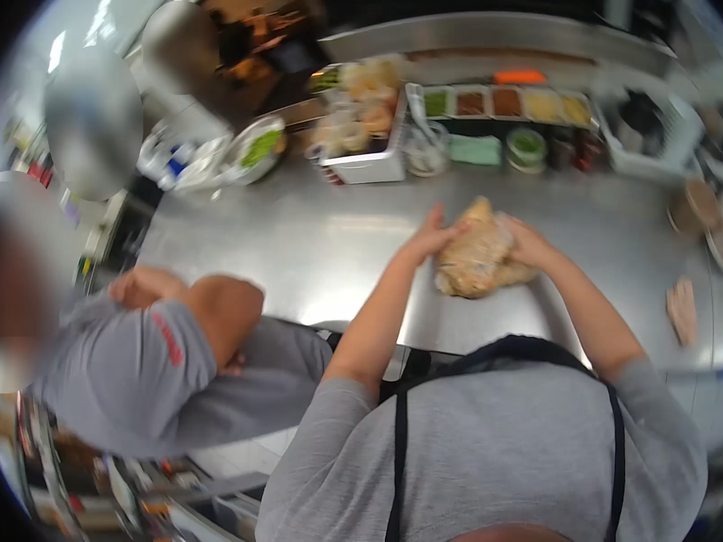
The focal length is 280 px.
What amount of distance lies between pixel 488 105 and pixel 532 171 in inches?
7.31

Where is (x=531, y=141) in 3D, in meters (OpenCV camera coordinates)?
(0.361, -0.284, 0.471)

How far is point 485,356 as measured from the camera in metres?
0.335

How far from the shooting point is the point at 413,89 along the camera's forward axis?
51.8 centimetres

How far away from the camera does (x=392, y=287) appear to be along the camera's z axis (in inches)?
14.36

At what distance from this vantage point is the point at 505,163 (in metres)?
0.539

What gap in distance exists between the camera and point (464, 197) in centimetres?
64.2

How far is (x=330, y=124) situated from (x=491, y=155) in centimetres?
39.4

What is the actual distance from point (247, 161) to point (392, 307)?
87.9cm

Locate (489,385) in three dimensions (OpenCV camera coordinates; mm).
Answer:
(113, 102, 213)

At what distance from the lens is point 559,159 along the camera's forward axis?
45.5 cm

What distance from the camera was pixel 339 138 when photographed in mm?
546

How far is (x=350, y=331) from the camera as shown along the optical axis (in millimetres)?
354

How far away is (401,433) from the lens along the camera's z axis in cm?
18.7

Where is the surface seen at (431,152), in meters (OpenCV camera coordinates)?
(0.155, -0.270, 0.577)
